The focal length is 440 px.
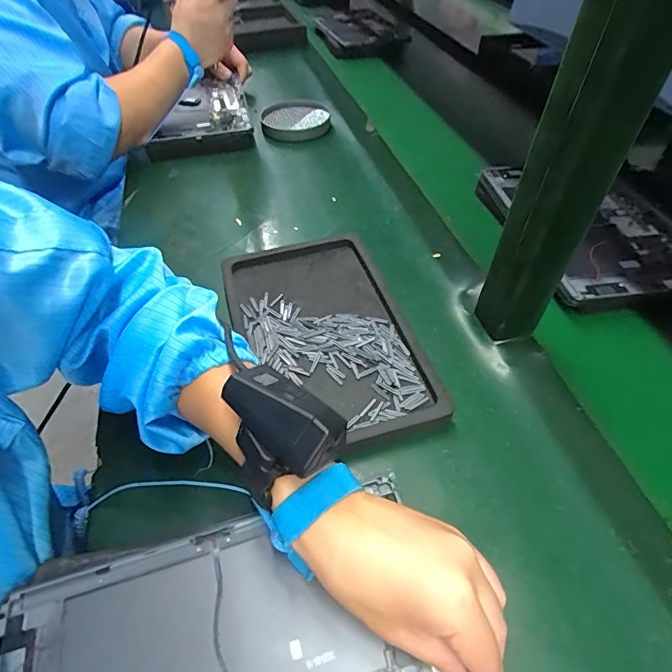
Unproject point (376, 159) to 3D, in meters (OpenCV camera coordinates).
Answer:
(0.060, -0.261, 0.649)

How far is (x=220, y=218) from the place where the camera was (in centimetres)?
56.9

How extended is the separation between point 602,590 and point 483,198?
0.457 m

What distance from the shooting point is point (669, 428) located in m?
0.372

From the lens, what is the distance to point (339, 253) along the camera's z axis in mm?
489

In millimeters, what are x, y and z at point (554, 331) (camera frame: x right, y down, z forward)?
(220, -5, 442)

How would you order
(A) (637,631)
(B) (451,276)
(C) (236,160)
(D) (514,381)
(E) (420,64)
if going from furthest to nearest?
(E) (420,64), (C) (236,160), (B) (451,276), (D) (514,381), (A) (637,631)

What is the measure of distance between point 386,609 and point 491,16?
142.5 centimetres

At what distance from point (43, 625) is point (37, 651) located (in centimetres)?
1.3

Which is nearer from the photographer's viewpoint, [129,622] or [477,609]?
[477,609]

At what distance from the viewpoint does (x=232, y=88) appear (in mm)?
766

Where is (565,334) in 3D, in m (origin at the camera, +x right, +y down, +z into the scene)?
(0.229, -0.001, 0.440)

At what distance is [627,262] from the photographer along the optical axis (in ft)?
1.525

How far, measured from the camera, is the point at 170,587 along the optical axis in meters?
0.276

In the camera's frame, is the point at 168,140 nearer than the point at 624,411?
No

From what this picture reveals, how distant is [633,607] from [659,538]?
0.173 feet

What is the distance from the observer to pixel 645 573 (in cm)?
28.4

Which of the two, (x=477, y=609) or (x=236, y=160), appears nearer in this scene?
(x=477, y=609)

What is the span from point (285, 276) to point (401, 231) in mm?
162

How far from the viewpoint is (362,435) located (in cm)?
33.3

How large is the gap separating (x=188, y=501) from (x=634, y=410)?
0.384m

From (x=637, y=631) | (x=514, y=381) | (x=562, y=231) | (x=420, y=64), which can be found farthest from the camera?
(x=420, y=64)

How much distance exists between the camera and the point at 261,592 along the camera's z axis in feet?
0.895
